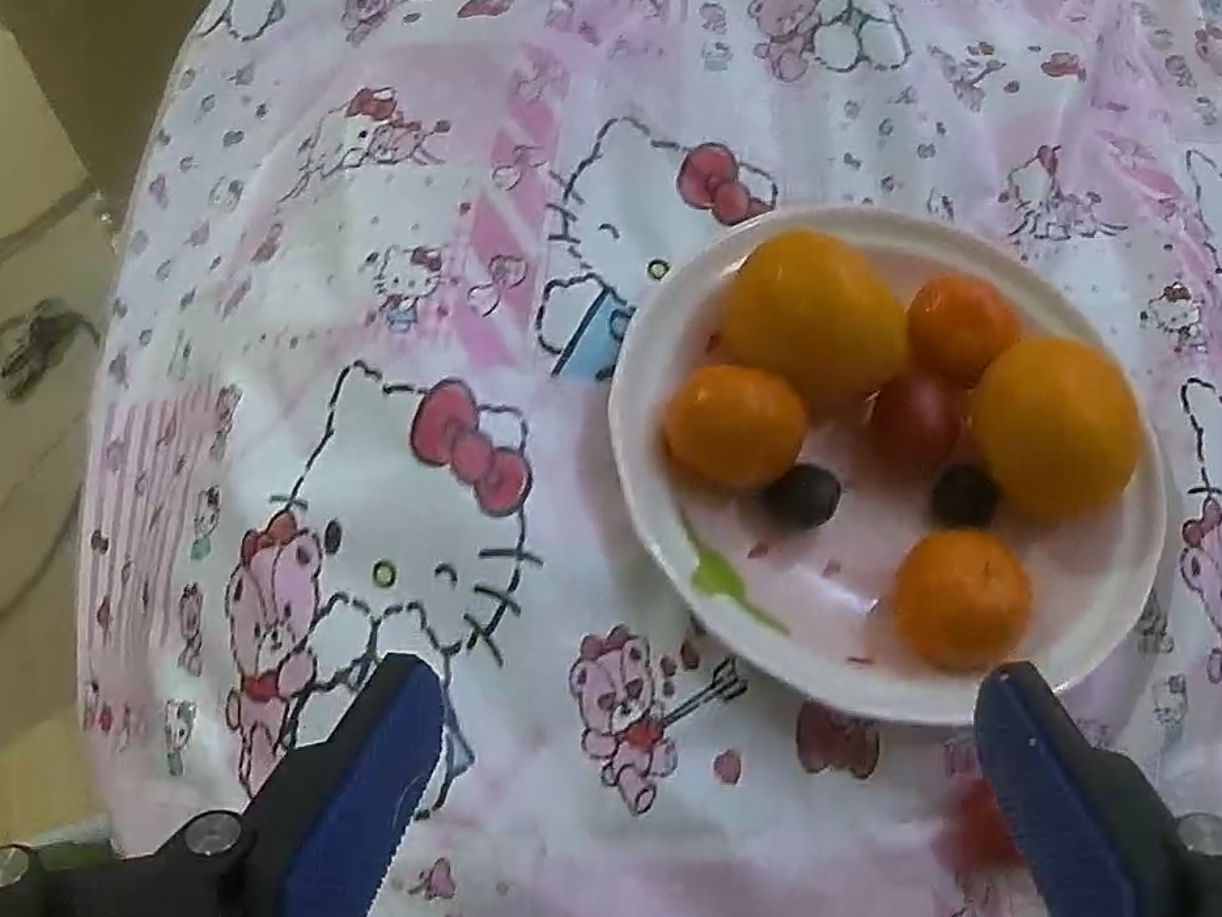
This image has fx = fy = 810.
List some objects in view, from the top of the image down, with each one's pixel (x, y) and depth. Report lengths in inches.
orange fruit: [805, 308]; 9.8 in
orange fruit: [958, 323]; 10.8 in
orange fruit: [1056, 423]; 9.4 in
red tomato: [916, 423]; 10.4 in
orange fruit: [738, 428]; 9.4 in
dark blueberry: [963, 495]; 10.4 in
dark blueberry: [806, 496]; 10.0 in
orange fruit: [960, 599]; 8.8 in
white plate: [805, 610]; 9.8 in

